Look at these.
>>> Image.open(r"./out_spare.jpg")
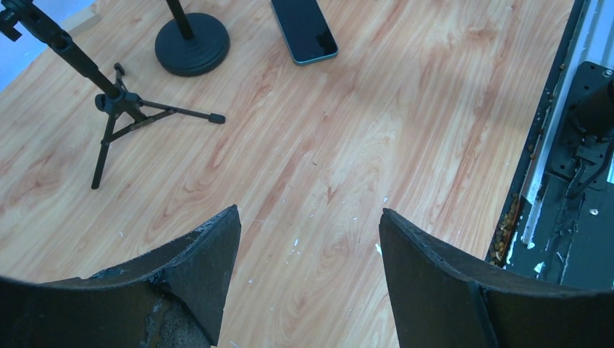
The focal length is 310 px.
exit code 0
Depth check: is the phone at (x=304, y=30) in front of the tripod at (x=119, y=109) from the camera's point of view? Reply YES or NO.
NO
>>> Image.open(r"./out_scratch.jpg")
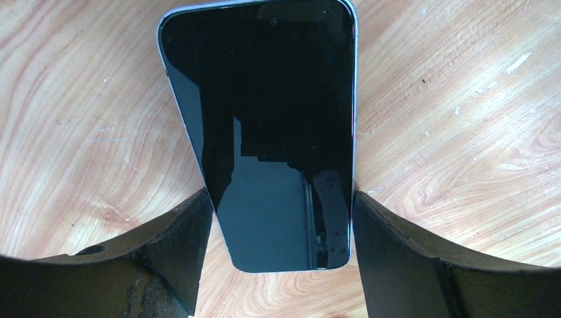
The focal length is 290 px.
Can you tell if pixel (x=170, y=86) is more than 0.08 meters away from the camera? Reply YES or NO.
YES
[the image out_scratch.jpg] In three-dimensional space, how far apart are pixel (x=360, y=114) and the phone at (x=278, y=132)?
approx. 0.037 meters
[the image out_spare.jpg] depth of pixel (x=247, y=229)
approx. 0.390 meters
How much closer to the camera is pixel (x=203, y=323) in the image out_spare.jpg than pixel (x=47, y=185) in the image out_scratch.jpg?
0.056 meters
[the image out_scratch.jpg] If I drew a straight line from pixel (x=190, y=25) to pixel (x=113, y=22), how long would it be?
approx. 0.035 meters
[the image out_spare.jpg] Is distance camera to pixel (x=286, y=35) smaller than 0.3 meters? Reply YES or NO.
NO
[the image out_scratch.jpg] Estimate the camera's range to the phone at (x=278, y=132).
approx. 0.120 meters
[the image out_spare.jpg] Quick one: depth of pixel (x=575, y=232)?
approx. 0.382 meters
